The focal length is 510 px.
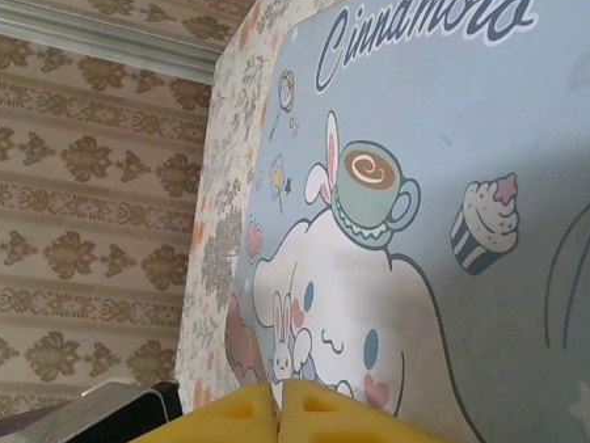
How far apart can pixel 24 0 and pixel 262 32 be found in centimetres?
40.0

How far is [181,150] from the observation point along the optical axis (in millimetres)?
788

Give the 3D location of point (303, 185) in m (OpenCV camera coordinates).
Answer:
(0.002, -0.010, 0.143)

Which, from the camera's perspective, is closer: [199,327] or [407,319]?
[407,319]

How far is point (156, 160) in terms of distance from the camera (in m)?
0.77

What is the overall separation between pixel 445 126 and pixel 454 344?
3.7 cm

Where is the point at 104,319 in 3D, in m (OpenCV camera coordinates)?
(-0.274, 0.140, 0.723)

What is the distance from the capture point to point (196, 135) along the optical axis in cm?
79.8

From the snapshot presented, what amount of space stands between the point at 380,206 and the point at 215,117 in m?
0.59

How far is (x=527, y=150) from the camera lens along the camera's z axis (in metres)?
0.07

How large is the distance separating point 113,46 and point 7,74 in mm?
154

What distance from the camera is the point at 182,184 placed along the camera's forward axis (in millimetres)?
784

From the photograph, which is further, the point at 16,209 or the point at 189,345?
the point at 16,209

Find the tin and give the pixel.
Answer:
(476, 160)

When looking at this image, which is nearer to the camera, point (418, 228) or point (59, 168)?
point (418, 228)

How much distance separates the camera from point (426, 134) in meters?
0.10

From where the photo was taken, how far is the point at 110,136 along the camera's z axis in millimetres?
748

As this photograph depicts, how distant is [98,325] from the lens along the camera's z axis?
72.0 cm
